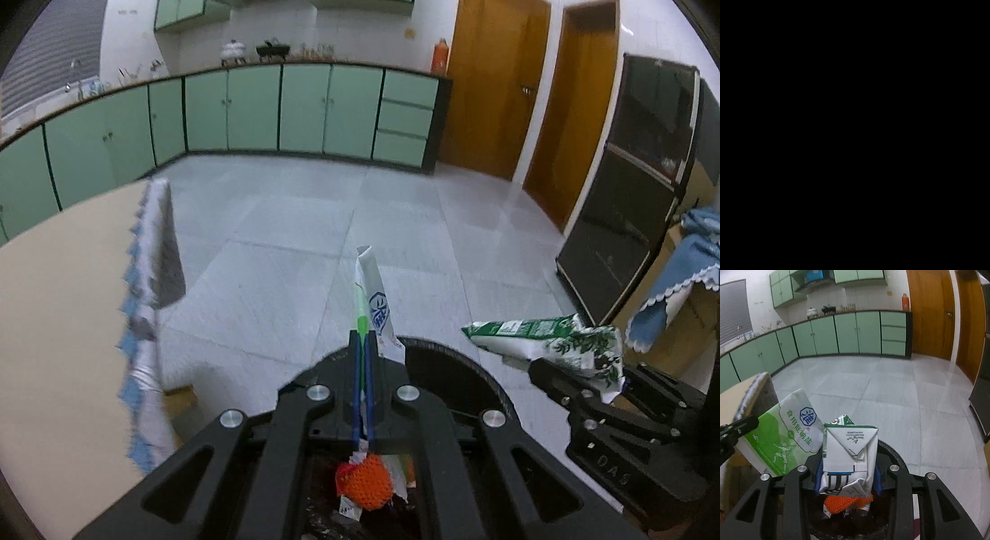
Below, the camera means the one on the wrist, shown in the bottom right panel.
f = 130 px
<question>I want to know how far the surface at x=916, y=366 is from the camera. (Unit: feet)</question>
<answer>About 5.4ft</answer>
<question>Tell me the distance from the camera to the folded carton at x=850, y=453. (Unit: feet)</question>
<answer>About 0.3ft</answer>
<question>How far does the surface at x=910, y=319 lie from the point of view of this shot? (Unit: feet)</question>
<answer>About 4.6ft</answer>
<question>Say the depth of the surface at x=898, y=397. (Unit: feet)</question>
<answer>About 3.5ft</answer>
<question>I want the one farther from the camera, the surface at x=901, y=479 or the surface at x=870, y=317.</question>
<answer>The surface at x=870, y=317</answer>
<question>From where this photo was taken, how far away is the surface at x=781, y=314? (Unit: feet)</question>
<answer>About 6.8ft</answer>
